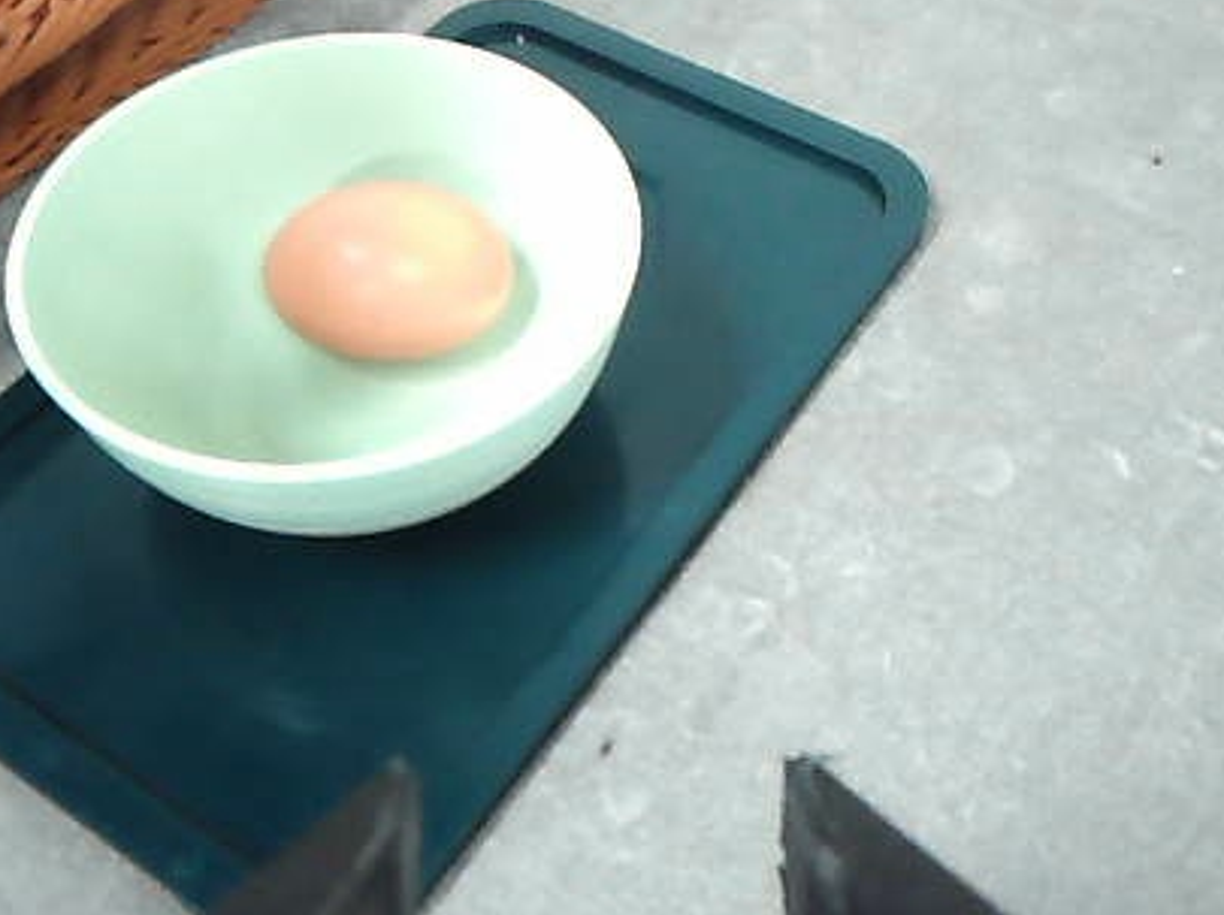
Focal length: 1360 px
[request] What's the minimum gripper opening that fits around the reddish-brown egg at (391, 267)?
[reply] Probably around 6.0 cm.
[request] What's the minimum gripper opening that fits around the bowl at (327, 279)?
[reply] Probably around 12.8 cm.
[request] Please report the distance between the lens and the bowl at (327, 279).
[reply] Around 32.0 cm.
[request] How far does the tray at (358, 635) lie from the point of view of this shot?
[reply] Looks like 30.5 cm.
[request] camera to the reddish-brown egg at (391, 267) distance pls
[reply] It's 31.7 cm away.
